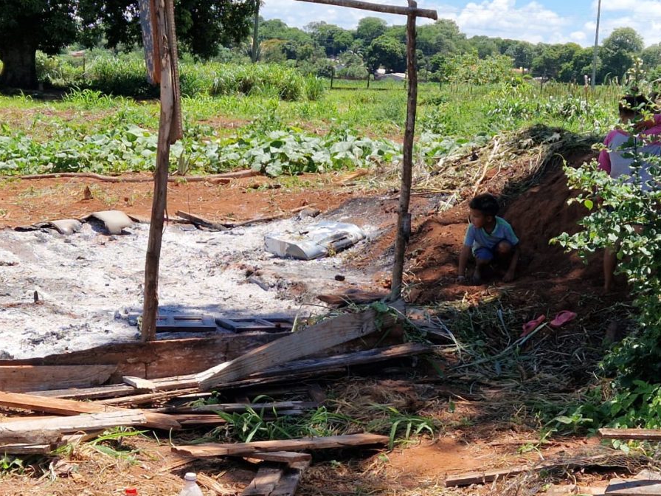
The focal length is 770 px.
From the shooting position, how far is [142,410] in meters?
3.96

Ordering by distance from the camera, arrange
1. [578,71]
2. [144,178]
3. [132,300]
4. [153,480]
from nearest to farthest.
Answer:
[153,480] < [132,300] < [144,178] < [578,71]

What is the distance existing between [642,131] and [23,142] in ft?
34.2

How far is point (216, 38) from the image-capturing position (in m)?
24.5

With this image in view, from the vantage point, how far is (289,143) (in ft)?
39.6

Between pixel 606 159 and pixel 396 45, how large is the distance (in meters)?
55.3

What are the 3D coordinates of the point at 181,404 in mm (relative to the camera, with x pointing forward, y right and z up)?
(4154, -795, -835)

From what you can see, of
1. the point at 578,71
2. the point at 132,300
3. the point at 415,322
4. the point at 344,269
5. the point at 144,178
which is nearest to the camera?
the point at 415,322

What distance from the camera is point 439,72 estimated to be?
105 ft

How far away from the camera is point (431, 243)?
293 inches

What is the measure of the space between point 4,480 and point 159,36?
244 centimetres

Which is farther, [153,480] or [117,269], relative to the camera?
[117,269]

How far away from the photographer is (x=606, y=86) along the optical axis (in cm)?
1823

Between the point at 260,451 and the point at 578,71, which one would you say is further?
the point at 578,71

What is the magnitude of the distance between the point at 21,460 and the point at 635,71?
3.84 meters

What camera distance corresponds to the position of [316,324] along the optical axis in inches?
183

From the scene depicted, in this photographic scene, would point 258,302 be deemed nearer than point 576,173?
No

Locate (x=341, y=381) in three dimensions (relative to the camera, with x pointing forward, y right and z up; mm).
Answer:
(4513, 67, -776)

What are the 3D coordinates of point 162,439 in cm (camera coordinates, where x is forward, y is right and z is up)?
(385, -83, -95)

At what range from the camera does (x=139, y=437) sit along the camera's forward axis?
12.4 feet

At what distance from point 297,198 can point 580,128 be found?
13.8 feet

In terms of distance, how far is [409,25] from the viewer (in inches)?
195

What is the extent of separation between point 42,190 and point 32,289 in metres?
4.24
